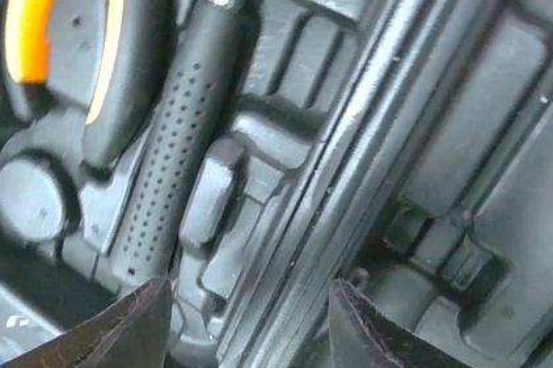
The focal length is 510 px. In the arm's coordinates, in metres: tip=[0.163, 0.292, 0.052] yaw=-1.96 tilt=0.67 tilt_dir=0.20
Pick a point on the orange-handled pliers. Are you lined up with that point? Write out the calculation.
Orange-handled pliers: pixel (130, 80)
Spot straight below the gripper: (261, 279)
Gap right in the picture ≈ -0.046 m
Gap up in the picture ≈ 0.058 m
Picture right, in the arm's axes = (cos(yaw), sin(yaw)) = (cos(-1.96), sin(-1.96)) = (-0.379, -0.925)
Picture up, in the arm's axes = (-sin(yaw), cos(yaw)) = (0.925, -0.379)
Move = gap right × picture right + gap up × picture up = -0.046 × (-0.379, -0.925) + 0.058 × (0.925, -0.379) = (0.071, 0.021) m
New position = tip + move = (0.163, 0.292) + (0.071, 0.021) = (0.234, 0.313) m
Distance to move = √(0.071² + 0.021²) = 0.074 m
Lined up (within 0.02 m)? 0.074 ≥ 0.02, so no
